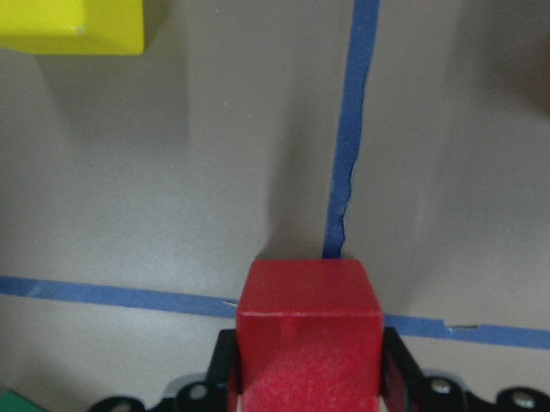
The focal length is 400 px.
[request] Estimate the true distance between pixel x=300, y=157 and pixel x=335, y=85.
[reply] roughly 1.3 in
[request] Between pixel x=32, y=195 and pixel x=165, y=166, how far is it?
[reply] roughly 2.5 in
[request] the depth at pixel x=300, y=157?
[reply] roughly 6.7 in
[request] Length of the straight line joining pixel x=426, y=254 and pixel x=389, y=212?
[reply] roughly 1.0 in
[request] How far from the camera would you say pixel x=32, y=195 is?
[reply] roughly 7.1 in
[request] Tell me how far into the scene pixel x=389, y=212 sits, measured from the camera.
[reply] roughly 6.8 in
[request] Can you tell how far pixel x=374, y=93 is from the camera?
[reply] roughly 6.4 in
